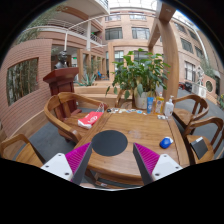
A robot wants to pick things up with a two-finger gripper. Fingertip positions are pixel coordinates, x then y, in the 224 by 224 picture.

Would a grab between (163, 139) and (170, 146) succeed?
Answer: Yes

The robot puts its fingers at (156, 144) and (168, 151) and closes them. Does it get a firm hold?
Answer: No

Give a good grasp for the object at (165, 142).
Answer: [[161, 139], [171, 146]]

